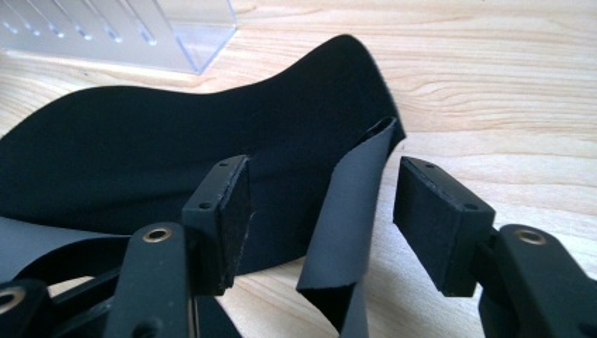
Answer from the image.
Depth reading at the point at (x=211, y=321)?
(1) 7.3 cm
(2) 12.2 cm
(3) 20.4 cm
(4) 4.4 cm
(2) 12.2 cm
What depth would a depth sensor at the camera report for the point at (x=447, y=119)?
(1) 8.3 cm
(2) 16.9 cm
(2) 16.9 cm
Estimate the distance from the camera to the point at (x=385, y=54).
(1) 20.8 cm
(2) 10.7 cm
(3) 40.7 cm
(1) 20.8 cm
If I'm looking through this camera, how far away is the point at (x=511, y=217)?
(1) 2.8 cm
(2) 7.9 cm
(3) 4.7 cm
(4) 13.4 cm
(4) 13.4 cm
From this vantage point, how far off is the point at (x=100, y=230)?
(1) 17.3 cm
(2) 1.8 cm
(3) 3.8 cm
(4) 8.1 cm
(1) 17.3 cm
